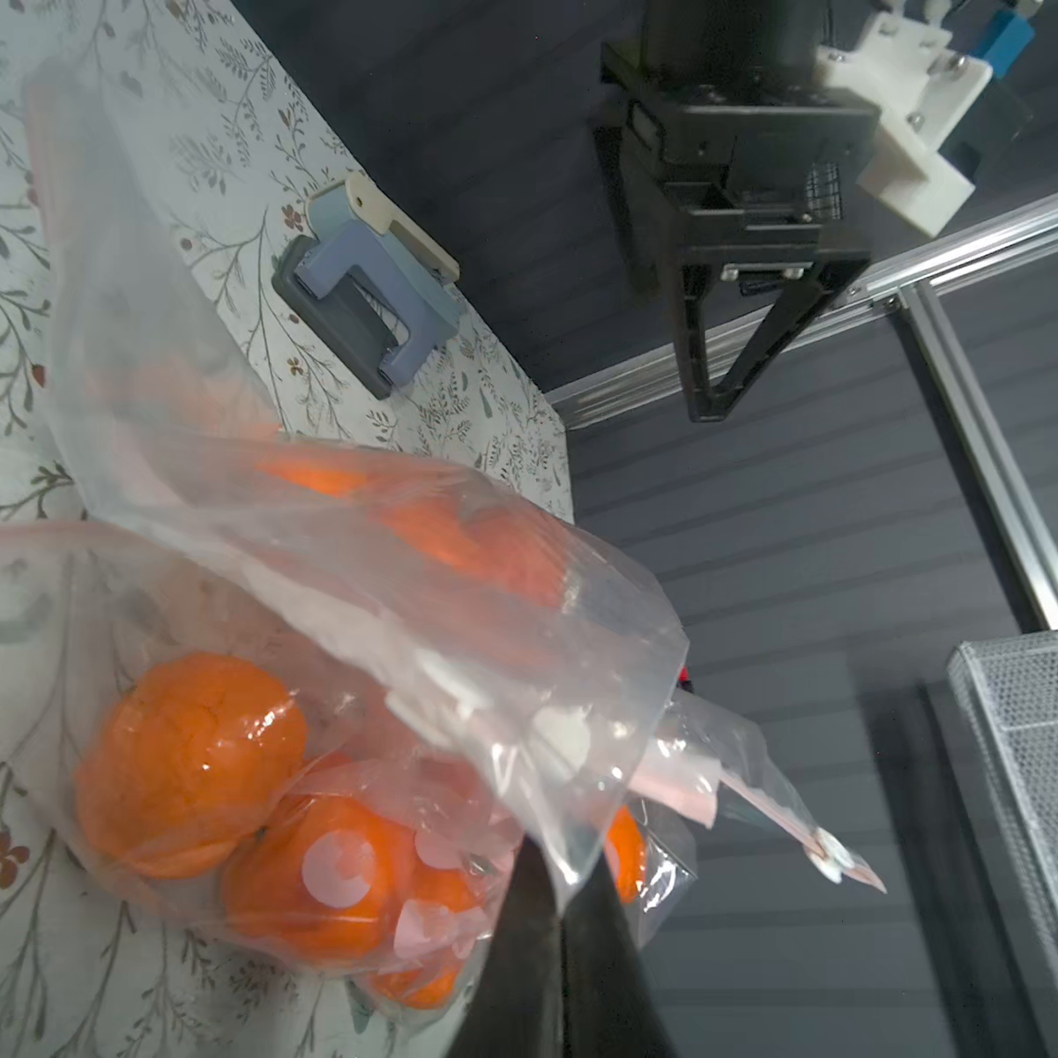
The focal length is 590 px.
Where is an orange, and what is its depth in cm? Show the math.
Position in the image: (192, 746)
Endpoints: (111, 710), (265, 823)
Size in the image = √((265 - 111)² + (823 - 710)²) = 191 px
Real size ≈ 6.2 cm
Depth = focal length · real size / size in the image = 590 · 6.2 / 191 = 19.2 cm
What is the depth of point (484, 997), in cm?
6.2
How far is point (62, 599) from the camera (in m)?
0.219
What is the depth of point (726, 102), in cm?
17.8
